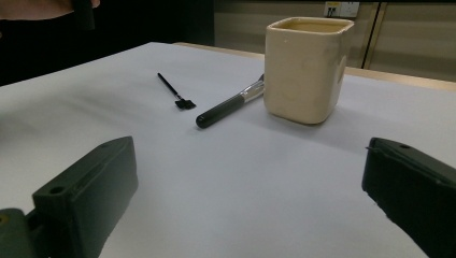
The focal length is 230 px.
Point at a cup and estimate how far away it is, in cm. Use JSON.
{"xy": [308, 41], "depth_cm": 23.1}
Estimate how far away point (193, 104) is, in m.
0.34
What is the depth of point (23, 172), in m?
0.25
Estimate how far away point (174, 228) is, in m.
0.18
